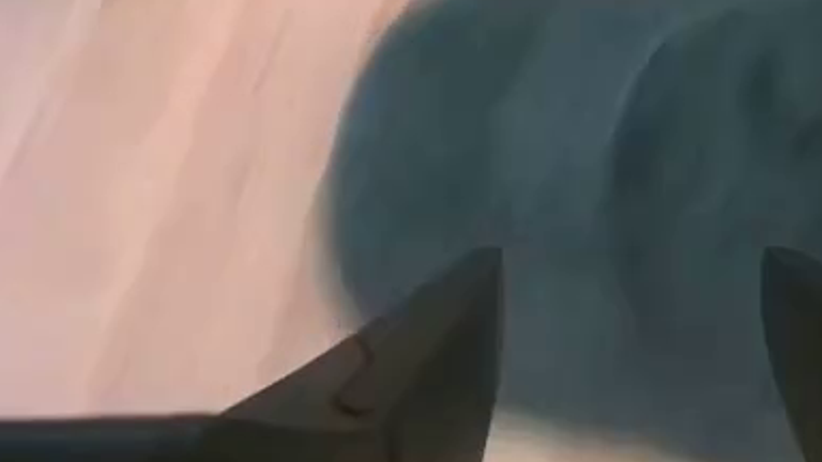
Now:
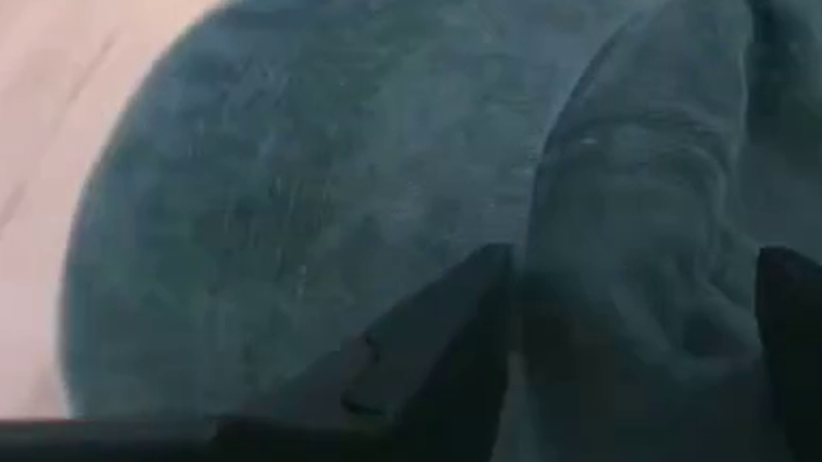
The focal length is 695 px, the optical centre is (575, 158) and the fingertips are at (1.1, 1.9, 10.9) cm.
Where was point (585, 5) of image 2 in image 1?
[628, 27]
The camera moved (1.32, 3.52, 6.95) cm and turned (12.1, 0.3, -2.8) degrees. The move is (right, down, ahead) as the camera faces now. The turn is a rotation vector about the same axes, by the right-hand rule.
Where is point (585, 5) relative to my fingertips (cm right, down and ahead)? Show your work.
In image 1: (628, 27)
Lens distortion: small
Without the rotation = (628, 27) rotated by (-12.1, -0.3, 2.8) degrees = (626, 178)
Disparity in y = 178 - 5 = 173 px
Pixels from centre = 178 - 158 = 20 px
Depth = (focal length * move down - pixels from centre * move ahead) / disparity = (695 * 3.52 - 20 * 6.95) / 173 = (2446.4 - 139) / 173 = 2307.4 / 173 = 13.3 cm
Right of the camera = (x - centre x) * depth / focal length = (585 - 575) * 13.3 / 695 = 0.2 cm
Down from the camera = (y - centre y) * depth / focal length = (5 - 158) * 13.3 / 695 = -2.9 cm
From the fingertips = (right, down, depth) - fingertips = (0.2, -2.9, 13.3) - (1.1, 1.9, 10.9) = (-0.9, -4.8, 2.4) cm
Between the fingers? no
